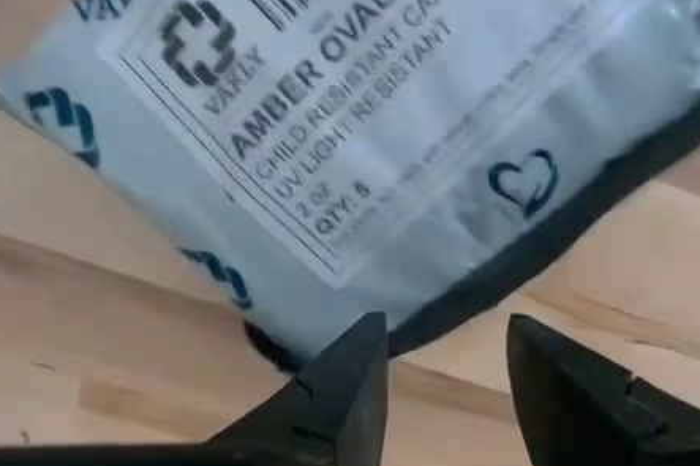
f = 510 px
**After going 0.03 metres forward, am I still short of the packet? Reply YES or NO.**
NO

